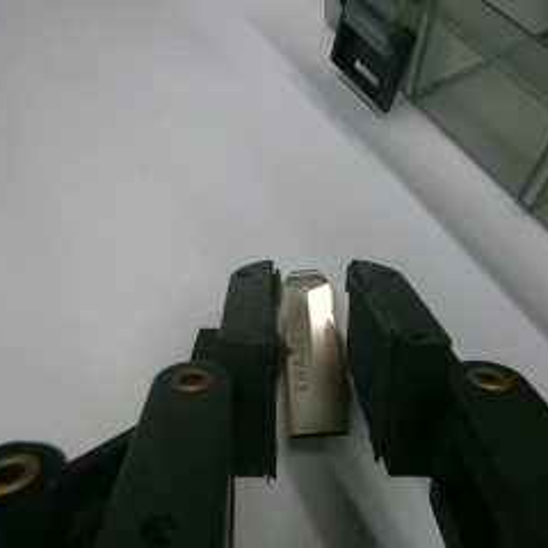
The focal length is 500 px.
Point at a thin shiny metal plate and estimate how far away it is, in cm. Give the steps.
Pixel: (313, 368)
Endpoints: (305, 270), (321, 436)
Size in the image = √((321 - 305)² + (436 - 270)²) = 167 px
Real size ≈ 3.4 cm
Depth = focal length · real size / size in the image = 500 · 3.4 / 167 = 10.2 cm
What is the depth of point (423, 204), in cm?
13.2
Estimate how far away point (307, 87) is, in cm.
15.7
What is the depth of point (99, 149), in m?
0.149
